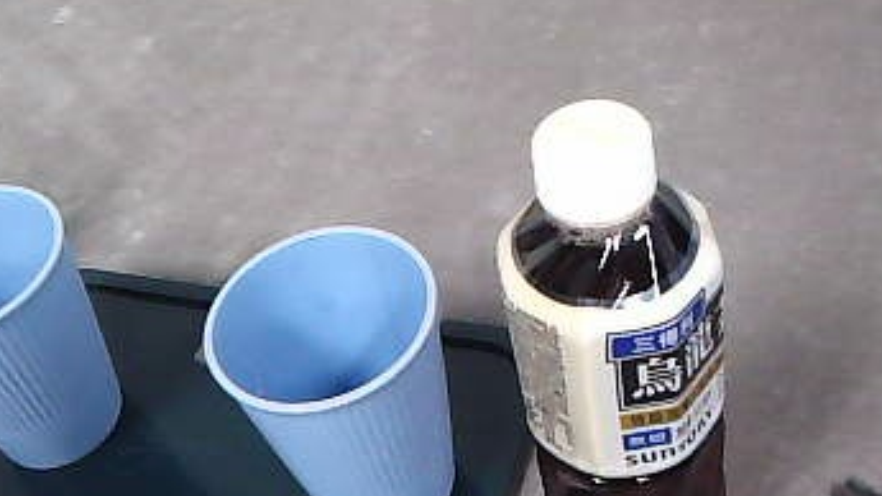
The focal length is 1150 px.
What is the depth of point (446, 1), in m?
0.696
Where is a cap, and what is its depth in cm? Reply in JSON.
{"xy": [591, 147], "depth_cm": 28.9}
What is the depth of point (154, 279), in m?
0.574
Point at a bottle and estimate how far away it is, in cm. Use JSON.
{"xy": [609, 262], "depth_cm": 29.7}
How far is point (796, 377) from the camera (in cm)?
47.3
